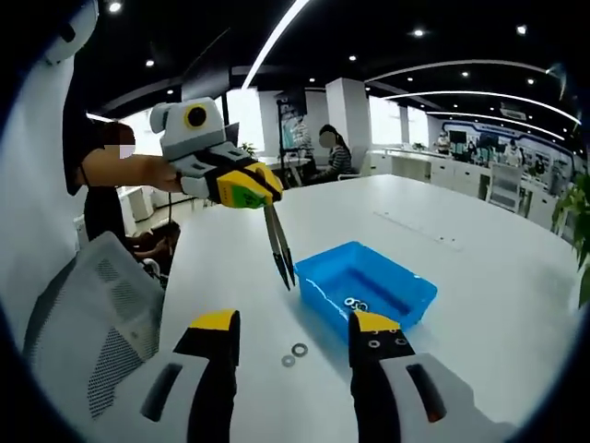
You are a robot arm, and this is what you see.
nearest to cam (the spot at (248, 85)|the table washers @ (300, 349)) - the table washers @ (300, 349)
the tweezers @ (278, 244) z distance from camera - 15.8cm
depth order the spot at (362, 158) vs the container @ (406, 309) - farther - the spot at (362, 158)
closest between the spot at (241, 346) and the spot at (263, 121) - the spot at (241, 346)
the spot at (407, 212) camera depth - 54.0cm
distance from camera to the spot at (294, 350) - 19.4cm
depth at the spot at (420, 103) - 454.2cm
